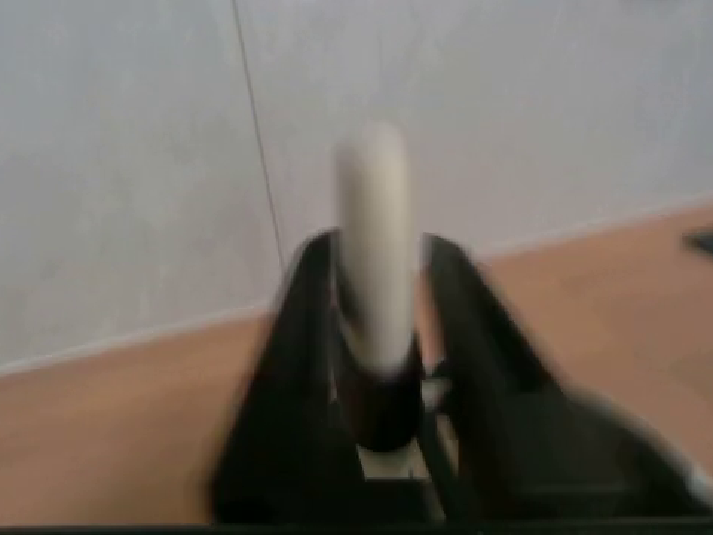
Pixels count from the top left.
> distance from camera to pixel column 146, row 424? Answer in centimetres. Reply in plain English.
Looking through the camera, pixel column 146, row 424 is about 40.8 cm away.
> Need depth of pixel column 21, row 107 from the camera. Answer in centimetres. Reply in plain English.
The range from the camera to pixel column 21, row 107 is 39.4 cm.
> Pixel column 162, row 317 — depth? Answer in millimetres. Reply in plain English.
The depth of pixel column 162, row 317 is 525 mm.
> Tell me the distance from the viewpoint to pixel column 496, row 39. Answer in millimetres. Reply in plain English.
The depth of pixel column 496, row 39 is 500 mm.
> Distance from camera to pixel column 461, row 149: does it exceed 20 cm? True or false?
true
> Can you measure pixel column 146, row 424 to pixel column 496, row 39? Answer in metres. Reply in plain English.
In the real scene, pixel column 146, row 424 and pixel column 496, row 39 are separated by 0.497 m, point to point.
